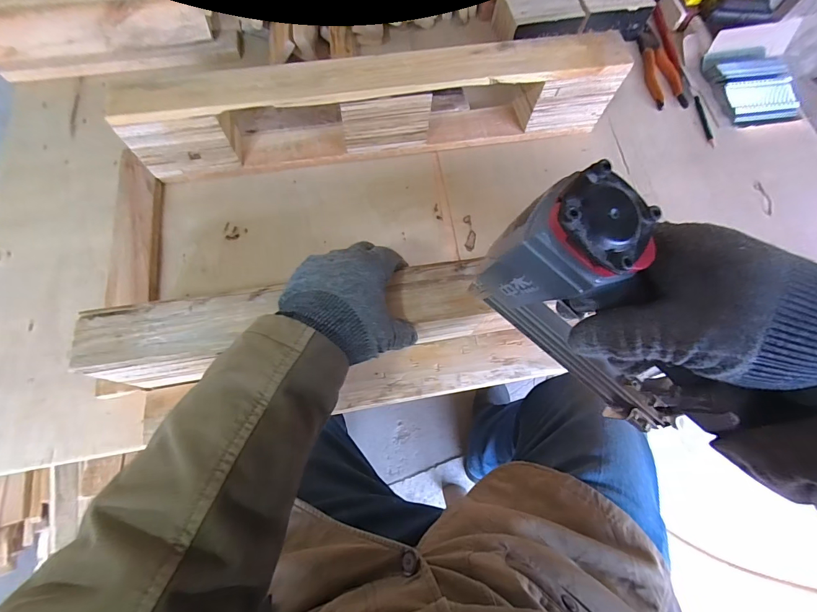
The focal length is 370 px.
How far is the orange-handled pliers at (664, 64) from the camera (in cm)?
62.6
